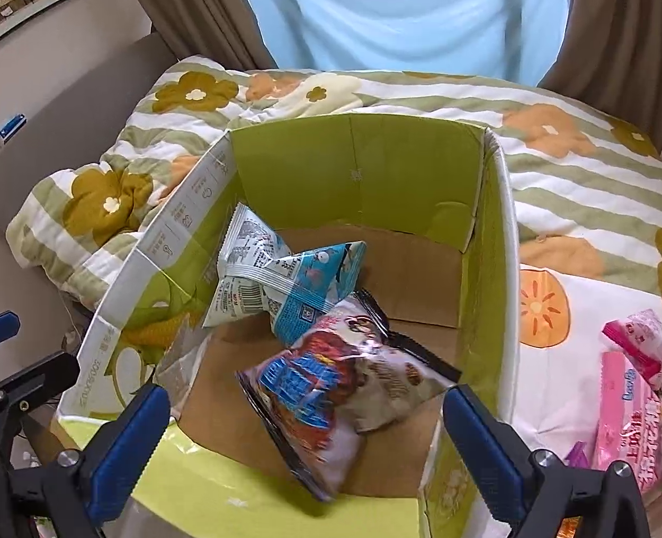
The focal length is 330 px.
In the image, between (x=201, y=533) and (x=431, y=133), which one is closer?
(x=201, y=533)

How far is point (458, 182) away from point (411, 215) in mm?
62

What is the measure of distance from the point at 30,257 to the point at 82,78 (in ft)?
2.363

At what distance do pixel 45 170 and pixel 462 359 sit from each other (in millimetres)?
1203

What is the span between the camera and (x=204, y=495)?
14.8 cm

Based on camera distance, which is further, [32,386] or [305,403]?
[305,403]

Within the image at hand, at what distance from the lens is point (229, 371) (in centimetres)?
27.3

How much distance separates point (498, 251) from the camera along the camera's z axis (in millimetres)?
174

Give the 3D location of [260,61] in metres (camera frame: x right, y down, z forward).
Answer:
(-0.294, -0.946, 1.228)

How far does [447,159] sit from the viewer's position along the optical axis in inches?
10.16

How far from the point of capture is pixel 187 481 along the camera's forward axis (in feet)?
0.532

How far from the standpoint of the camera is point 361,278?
305 millimetres

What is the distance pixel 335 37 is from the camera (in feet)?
3.797

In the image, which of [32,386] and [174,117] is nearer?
[32,386]

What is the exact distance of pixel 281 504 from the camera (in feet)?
0.544

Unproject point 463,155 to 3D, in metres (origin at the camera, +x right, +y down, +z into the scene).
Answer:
(0.113, -0.097, 0.249)

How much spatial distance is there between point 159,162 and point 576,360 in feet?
3.179

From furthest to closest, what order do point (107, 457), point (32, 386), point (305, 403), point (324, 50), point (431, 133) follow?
point (324, 50) > point (431, 133) > point (305, 403) > point (32, 386) > point (107, 457)

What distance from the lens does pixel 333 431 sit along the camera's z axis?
188 millimetres

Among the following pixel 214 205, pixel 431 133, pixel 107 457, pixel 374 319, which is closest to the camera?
pixel 107 457

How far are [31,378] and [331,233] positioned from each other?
29.6 centimetres

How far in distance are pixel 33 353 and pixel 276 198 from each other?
1138mm

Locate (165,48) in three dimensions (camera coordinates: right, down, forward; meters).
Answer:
(-0.707, -1.016, 1.077)
